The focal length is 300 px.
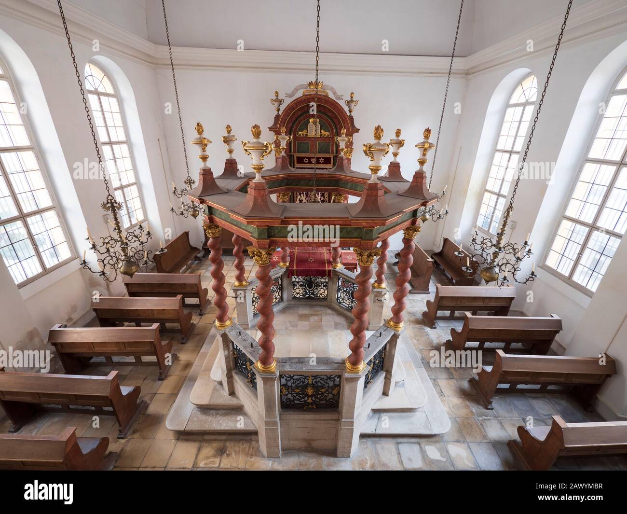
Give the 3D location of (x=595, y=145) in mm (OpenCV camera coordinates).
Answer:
(5903, -2329, 6188)

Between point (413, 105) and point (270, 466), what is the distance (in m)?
10.7

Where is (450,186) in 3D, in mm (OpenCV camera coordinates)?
(5016, -2583, 10859)

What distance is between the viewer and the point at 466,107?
9.92 meters

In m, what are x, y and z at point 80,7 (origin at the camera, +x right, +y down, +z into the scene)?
(-4.76, -5.09, 6.05)

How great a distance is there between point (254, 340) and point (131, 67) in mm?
8668

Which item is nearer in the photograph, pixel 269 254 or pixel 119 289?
pixel 269 254

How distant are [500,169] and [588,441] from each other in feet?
24.7

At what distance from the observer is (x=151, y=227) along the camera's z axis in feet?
32.5

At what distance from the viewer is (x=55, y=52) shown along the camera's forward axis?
592 centimetres

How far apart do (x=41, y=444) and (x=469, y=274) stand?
9.03 meters

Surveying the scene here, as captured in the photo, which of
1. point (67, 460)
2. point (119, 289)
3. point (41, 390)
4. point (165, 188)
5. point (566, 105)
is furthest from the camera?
point (165, 188)

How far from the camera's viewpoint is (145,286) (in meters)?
7.38

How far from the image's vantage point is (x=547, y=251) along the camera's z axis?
7.14m

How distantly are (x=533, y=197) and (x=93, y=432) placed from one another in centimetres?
1002

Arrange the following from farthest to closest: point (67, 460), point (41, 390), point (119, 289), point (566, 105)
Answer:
point (119, 289) → point (566, 105) → point (41, 390) → point (67, 460)

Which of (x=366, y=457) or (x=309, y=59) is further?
(x=309, y=59)

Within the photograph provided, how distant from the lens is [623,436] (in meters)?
3.77

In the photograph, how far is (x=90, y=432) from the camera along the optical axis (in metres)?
4.78

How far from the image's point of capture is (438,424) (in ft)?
16.1

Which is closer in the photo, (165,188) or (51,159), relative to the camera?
(51,159)

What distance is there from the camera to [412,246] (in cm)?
461

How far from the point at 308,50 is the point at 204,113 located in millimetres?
3929
